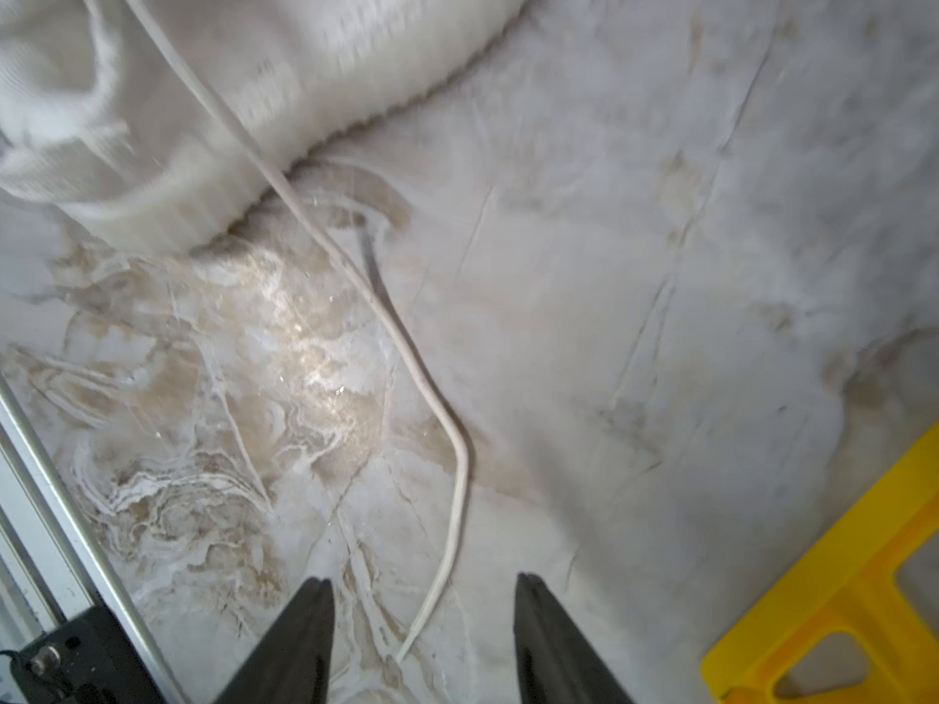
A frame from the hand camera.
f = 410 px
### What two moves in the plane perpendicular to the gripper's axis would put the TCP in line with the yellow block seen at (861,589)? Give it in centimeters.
14.7 cm to the right, 3.8 cm down

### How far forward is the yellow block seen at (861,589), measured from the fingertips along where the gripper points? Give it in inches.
1.2 in

